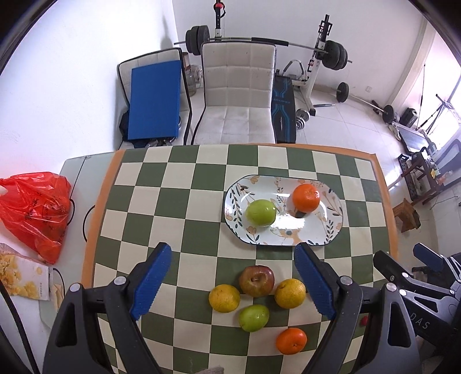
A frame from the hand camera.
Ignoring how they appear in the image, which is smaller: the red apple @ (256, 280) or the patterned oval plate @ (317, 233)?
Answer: the red apple
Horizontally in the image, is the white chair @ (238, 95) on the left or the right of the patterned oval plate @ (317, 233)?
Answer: left
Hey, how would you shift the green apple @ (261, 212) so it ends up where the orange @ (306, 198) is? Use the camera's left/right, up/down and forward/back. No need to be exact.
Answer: 0.10 m to the right; 0.03 m up; 0.02 m forward
